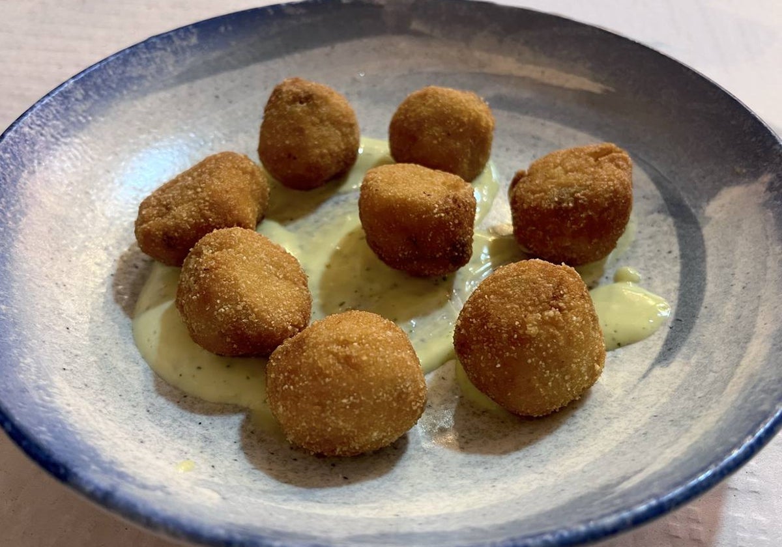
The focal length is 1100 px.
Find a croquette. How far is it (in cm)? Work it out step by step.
Position in the image: (345, 384)
Endpoints: (269, 398), (422, 372)
Size in pixels = √((422 - 269)² + (398 - 372)²) = 155 px
True size ≈ 4.0 cm
Depth = focal length · true size / size in pixels = 1100 · 4.0 / 155 = 28.4 cm
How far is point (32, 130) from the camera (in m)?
0.340
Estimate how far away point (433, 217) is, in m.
0.324
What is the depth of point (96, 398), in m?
0.291
